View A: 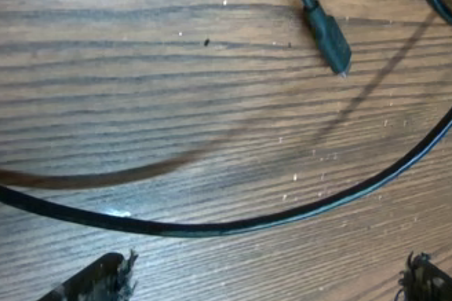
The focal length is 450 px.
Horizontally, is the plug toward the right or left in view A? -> right
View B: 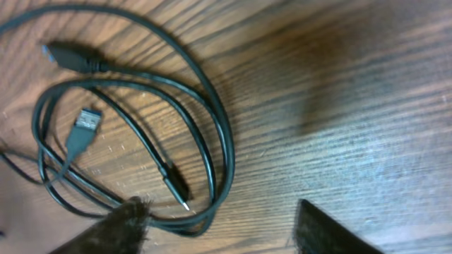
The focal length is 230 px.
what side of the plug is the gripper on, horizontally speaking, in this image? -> right
